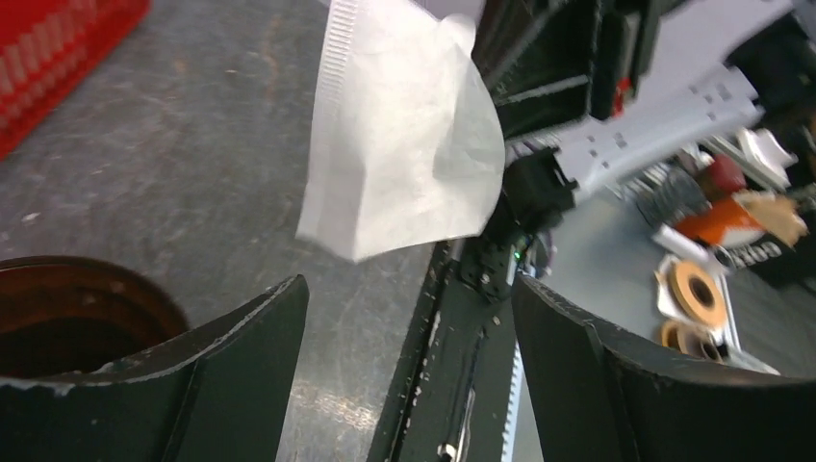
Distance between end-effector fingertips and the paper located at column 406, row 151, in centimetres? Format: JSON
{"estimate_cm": 5.9}
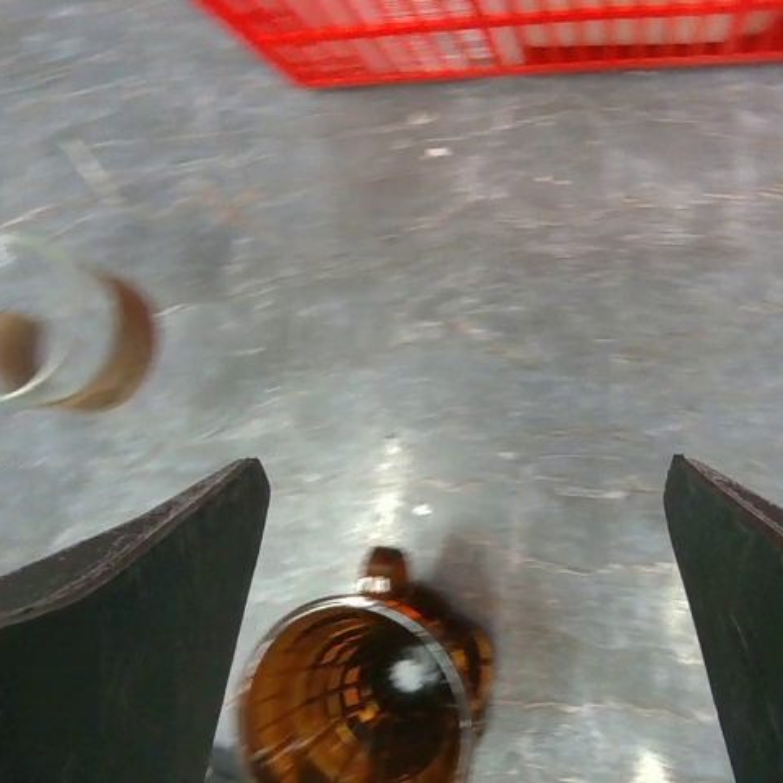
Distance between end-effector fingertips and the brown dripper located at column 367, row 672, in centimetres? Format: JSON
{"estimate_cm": 25.7}
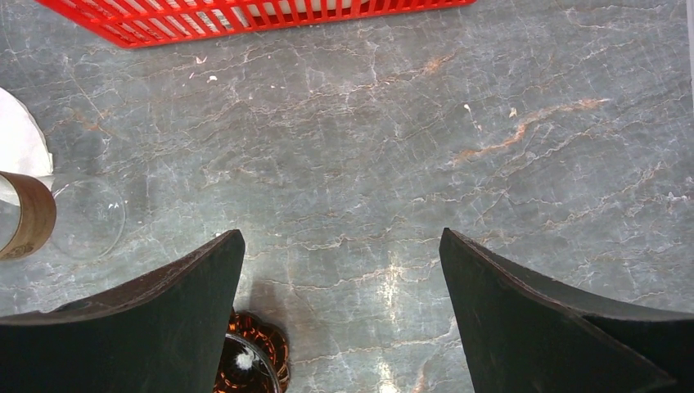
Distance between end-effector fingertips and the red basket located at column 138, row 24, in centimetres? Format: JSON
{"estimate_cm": 31.2}
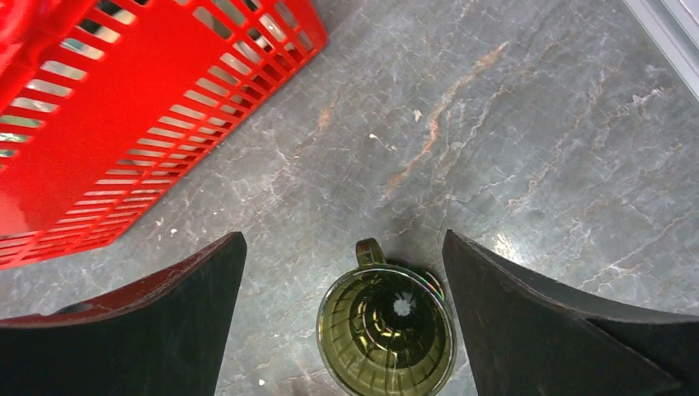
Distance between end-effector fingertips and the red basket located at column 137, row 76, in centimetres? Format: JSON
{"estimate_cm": 20.4}
